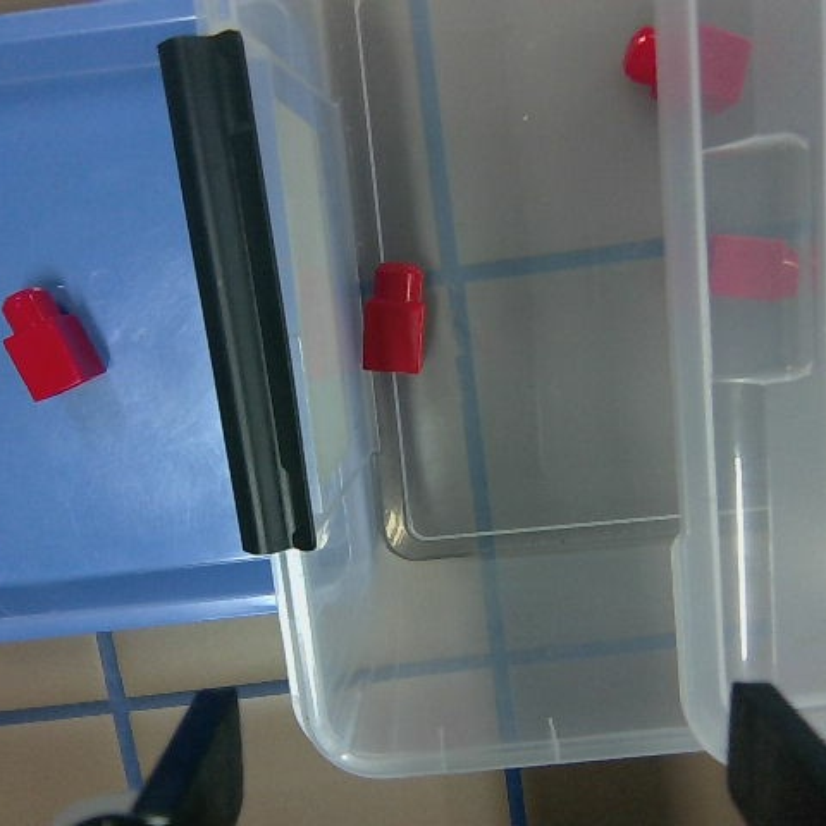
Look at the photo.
(1) If the end effector travels 100 millimetres straight along where it's pointed, does it stop short of the blue tray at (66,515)?
Solution: Yep.
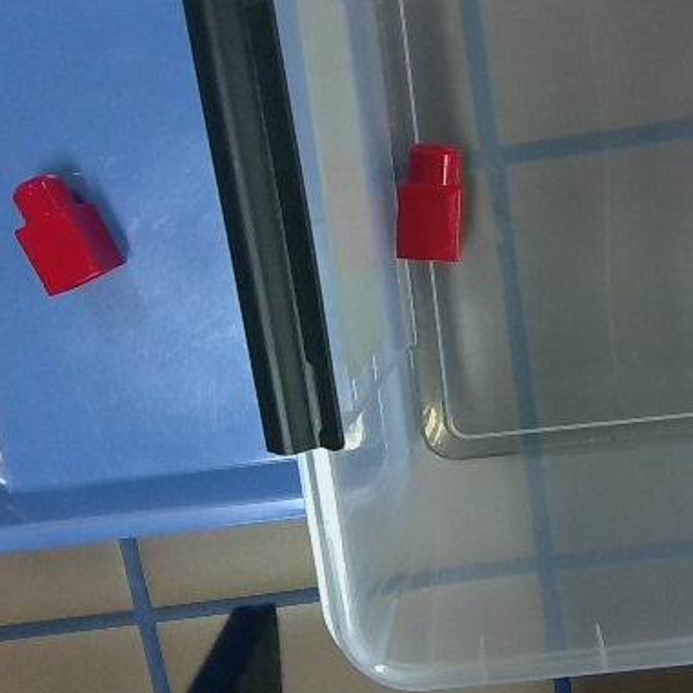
(2) If the end effector travels 170 millimetres straight along where it's pointed, does it stop short of the blue tray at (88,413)?
Solution: Yep.
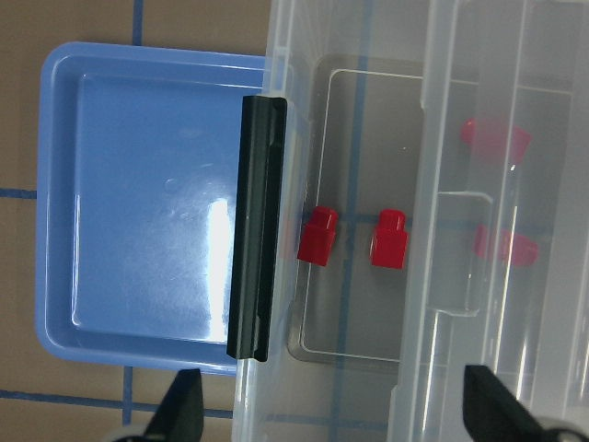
(3) If the end effector travels 800 millimetres straight along where it's pointed, does it stop short of the blue tray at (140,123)?
Solution: Nope.
